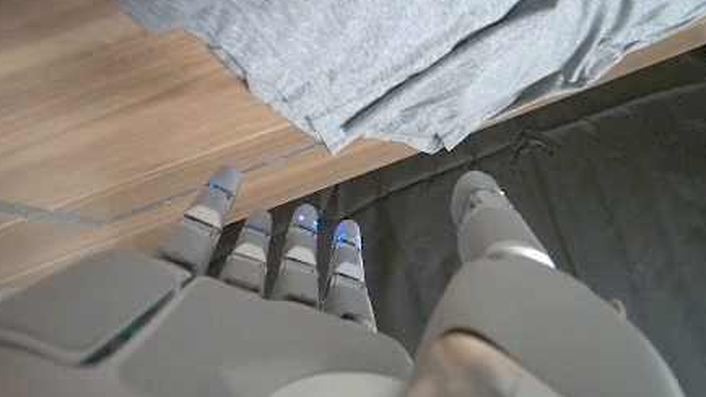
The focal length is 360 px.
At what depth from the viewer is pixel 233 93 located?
24.4cm

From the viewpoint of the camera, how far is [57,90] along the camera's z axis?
0.179 metres

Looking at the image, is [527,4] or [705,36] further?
[705,36]

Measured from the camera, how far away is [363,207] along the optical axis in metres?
0.667

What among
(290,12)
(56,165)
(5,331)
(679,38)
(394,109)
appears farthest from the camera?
(679,38)

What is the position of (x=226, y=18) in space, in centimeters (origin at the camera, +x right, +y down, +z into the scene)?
(-5.9, -7.7, 16.7)

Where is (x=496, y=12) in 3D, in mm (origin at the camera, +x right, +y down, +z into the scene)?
(101, -122, 267)

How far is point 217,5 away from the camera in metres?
0.155

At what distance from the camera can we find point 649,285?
0.671 metres

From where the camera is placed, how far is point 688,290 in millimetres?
672

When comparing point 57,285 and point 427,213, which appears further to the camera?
point 427,213

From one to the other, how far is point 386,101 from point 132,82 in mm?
204

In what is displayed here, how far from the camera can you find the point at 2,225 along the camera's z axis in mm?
290

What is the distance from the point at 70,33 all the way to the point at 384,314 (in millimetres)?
574

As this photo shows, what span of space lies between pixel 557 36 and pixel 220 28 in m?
0.319

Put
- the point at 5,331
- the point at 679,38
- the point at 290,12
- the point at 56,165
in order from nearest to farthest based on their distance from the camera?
the point at 5,331 → the point at 290,12 → the point at 56,165 → the point at 679,38

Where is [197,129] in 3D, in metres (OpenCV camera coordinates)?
(-0.120, -0.049, 0.272)

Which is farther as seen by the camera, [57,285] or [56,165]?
[56,165]

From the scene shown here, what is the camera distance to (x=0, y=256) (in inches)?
13.90

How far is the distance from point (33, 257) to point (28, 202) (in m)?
0.177

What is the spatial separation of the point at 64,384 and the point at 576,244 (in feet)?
2.531

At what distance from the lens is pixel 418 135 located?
0.498 m

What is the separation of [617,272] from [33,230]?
0.855 metres
